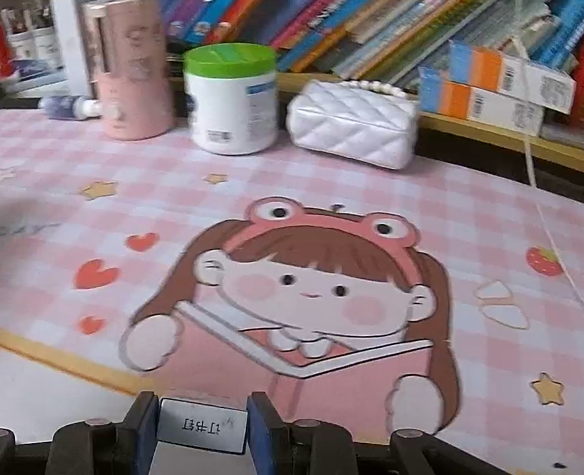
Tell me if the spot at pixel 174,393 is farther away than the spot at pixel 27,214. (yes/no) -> no
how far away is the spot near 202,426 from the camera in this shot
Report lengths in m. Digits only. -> 0.118
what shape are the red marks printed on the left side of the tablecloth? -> Hearts
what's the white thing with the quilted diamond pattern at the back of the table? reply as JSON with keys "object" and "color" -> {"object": "small quilted case or pouch", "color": "white"}
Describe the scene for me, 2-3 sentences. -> A table is covered with a pink and white checked cloth printed with a cartoon girl with long brown hair, plus hearts and stars. Along the back are a pink cylindrical item, a white container with a green top, a white quilted case and some blue, orange and white boxes, with a row of books or similar items behind them. Dark gripper parts show at the bottom edge of the frame.
